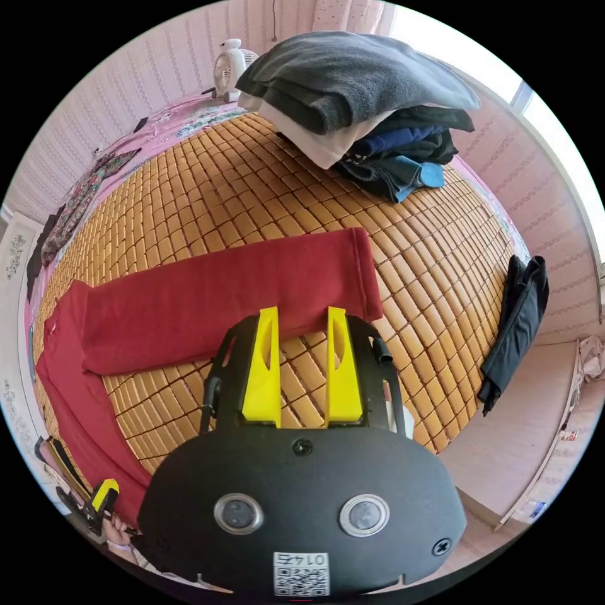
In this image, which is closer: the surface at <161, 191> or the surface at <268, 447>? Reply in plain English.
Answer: The surface at <268, 447> is nearer the lens.
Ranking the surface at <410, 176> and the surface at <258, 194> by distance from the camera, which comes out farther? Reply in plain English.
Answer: Looks like the surface at <258, 194>.
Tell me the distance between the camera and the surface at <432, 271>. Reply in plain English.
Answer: Approximately 8.8in.
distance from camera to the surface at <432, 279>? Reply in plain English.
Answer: It's 8.6in away.
